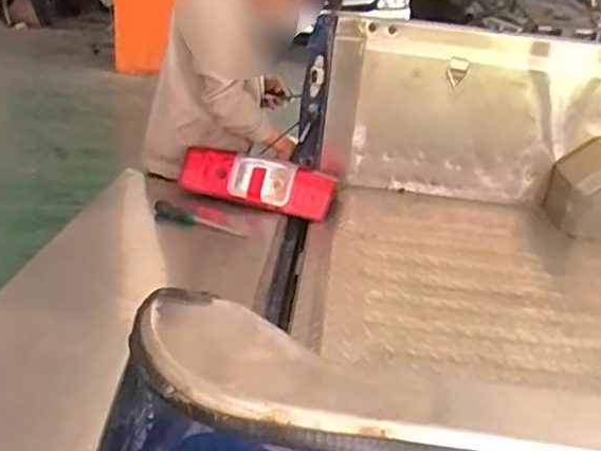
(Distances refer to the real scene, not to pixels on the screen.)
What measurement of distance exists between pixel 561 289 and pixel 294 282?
1.974 feet

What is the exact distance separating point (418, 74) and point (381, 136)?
7.69 inches

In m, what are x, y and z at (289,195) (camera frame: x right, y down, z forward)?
(-0.029, -0.078, 1.672)

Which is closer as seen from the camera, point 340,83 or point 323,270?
point 323,270

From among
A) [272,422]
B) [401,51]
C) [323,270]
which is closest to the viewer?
[272,422]

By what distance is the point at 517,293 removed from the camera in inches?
55.10

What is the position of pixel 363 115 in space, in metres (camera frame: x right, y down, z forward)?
(0.173, -0.301, 1.769)

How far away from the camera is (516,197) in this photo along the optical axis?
5.960 ft

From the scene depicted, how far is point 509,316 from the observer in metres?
1.319

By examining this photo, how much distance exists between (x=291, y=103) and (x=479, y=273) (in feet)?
2.523

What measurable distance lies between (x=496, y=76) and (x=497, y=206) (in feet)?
1.211

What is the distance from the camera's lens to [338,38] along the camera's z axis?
5.394ft

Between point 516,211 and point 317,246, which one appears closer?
point 317,246

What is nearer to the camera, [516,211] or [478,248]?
[478,248]

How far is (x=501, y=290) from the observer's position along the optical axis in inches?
55.19

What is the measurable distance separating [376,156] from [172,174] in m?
0.576

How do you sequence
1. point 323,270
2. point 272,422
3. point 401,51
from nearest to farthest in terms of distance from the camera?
point 272,422 → point 323,270 → point 401,51

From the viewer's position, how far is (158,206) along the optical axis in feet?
5.311

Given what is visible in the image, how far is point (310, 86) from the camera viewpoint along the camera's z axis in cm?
171.5

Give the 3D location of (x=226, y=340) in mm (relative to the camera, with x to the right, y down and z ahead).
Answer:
(-37, 58, 328)

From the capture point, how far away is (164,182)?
1793 mm

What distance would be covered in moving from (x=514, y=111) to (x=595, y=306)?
0.580m

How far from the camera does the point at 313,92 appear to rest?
1726mm
